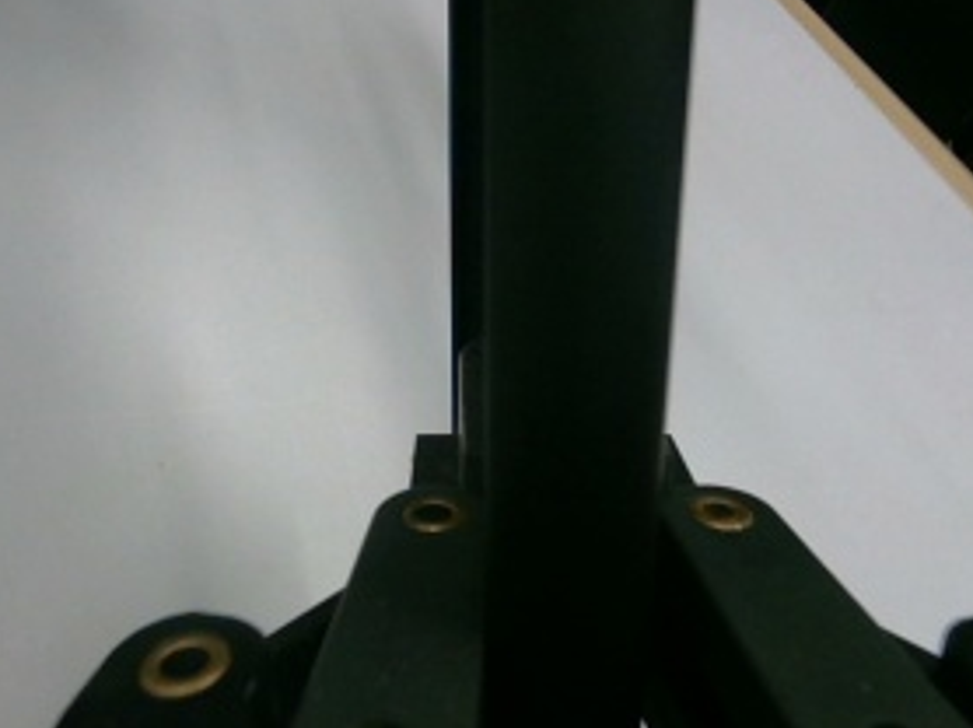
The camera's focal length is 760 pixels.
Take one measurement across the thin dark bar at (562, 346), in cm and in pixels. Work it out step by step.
True size: about 1.2 cm
Opposite edges: (485, 342), (666, 352)
Size in pixels = sqrt((666 - 485)^2 + (352 - 342)^2) = 181 px
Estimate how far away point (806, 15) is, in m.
0.585
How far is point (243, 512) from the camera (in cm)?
16.1
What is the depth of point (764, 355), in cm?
26.2
